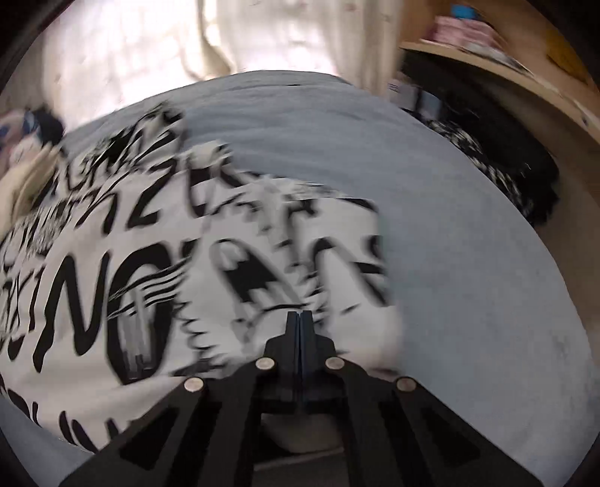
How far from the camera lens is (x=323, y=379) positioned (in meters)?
0.074

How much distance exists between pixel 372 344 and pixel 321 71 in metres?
1.227

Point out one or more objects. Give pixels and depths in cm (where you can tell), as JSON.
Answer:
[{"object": "wooden shelf", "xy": [506, 74]}, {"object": "jacket", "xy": [150, 262], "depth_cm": 14.5}]

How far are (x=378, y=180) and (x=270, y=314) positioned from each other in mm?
193

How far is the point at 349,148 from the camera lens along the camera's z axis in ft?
0.941

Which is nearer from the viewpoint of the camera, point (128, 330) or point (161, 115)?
point (128, 330)

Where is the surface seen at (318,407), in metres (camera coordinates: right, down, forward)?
(0.006, 0.051, 0.067)

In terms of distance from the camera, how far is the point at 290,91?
49.5 centimetres

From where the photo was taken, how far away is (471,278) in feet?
0.513

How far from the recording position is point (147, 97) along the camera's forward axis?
728mm

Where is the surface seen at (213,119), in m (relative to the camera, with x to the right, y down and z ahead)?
(-0.171, -0.272, 0.365)

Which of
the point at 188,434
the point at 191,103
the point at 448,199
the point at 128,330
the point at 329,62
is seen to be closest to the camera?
the point at 188,434

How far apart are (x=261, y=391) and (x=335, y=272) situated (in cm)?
8.9

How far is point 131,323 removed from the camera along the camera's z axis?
0.382ft

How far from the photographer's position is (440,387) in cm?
10.5

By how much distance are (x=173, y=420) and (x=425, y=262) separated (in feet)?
0.612

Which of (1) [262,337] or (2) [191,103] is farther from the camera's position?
(2) [191,103]

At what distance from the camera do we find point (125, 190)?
182 millimetres
